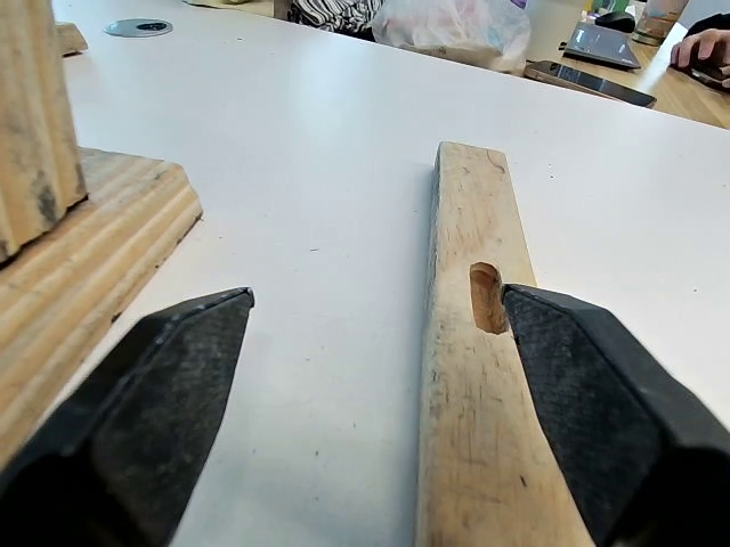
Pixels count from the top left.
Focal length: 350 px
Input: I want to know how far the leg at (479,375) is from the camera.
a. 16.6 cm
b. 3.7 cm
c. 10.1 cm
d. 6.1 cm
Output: c.
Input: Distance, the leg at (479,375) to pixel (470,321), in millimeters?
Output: 20 mm.
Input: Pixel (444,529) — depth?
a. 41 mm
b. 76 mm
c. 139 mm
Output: b.
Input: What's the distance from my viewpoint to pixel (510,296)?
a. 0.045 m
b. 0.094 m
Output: b.
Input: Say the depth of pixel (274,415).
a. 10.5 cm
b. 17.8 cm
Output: a.
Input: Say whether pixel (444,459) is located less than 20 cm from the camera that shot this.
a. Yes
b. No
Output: a.
